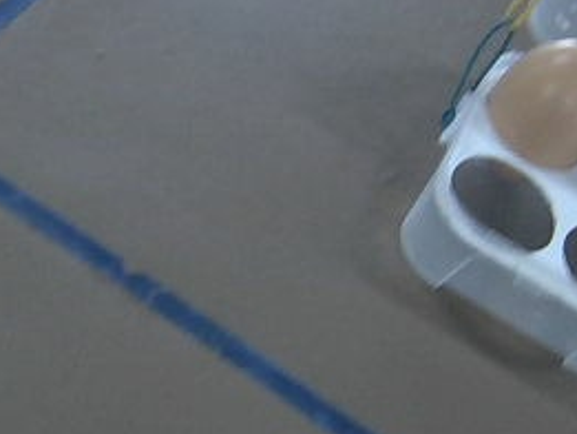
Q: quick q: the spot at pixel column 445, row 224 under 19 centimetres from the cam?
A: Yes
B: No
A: B: No
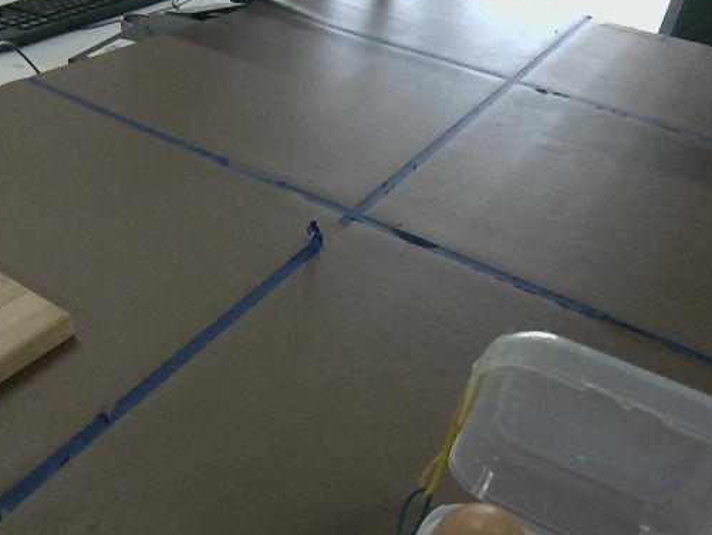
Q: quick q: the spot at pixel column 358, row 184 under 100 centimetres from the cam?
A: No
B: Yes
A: B: Yes
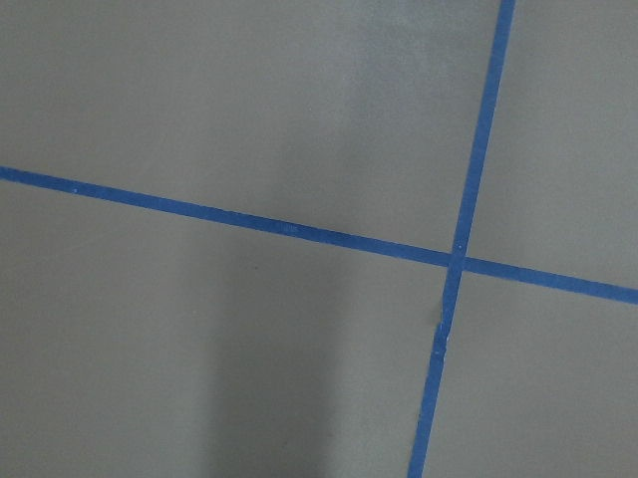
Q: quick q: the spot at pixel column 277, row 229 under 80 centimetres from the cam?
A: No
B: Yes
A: B: Yes
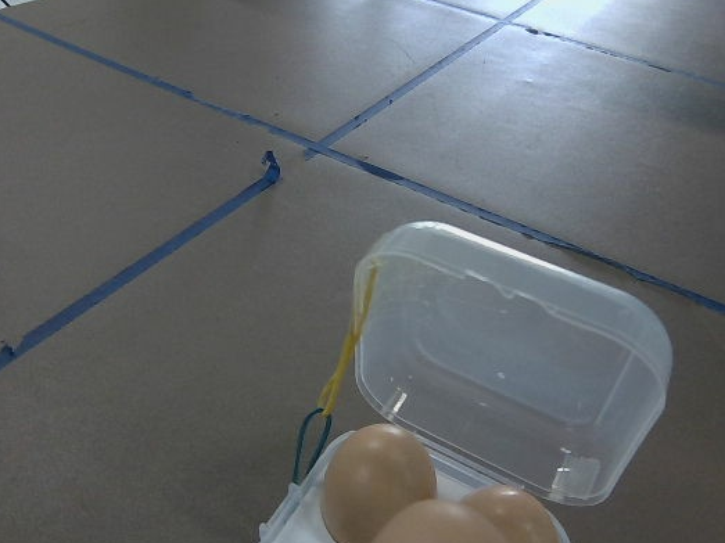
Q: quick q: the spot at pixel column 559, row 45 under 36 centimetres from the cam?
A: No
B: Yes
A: A: No
